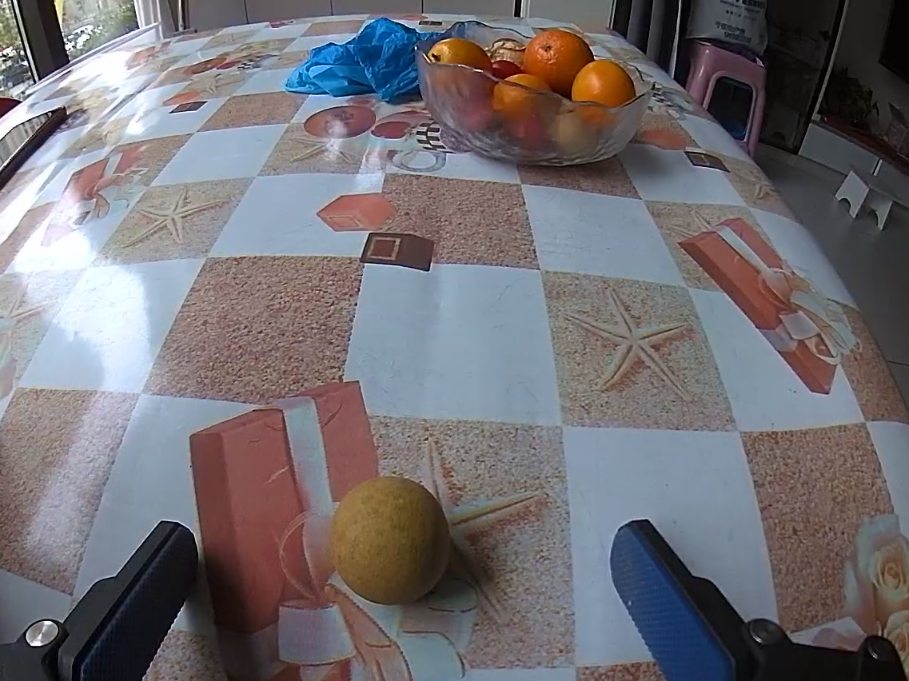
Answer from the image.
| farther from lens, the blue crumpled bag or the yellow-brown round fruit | blue crumpled bag |
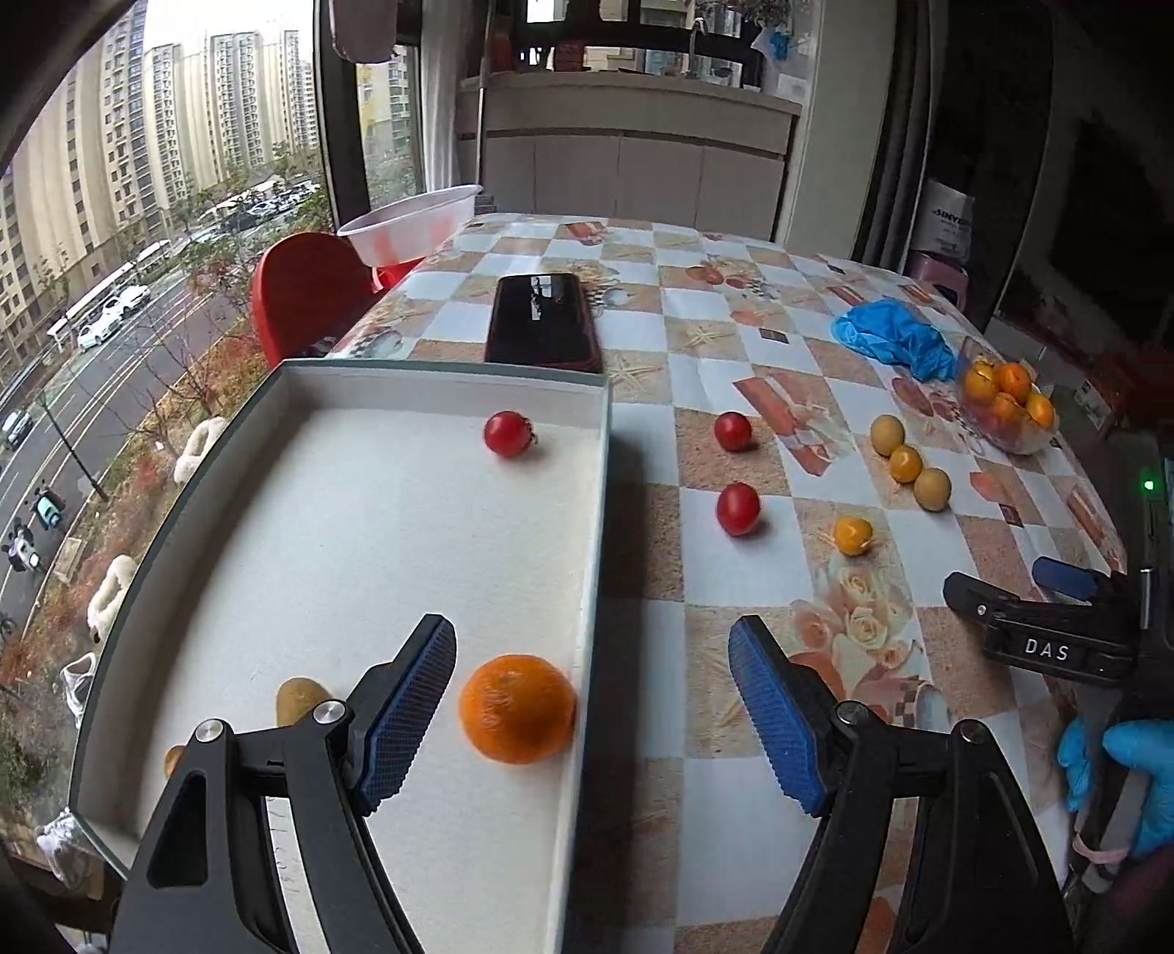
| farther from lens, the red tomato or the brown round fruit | red tomato |
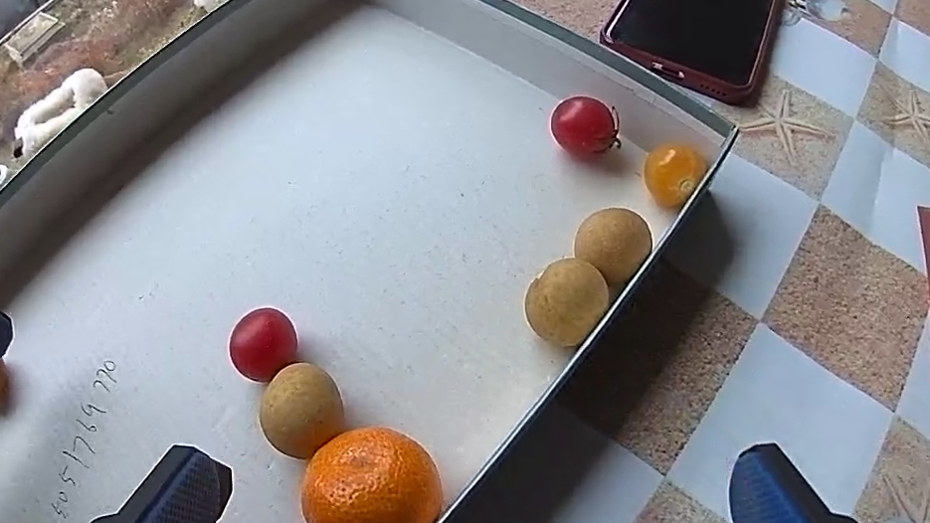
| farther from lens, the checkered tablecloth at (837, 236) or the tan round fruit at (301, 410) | checkered tablecloth |
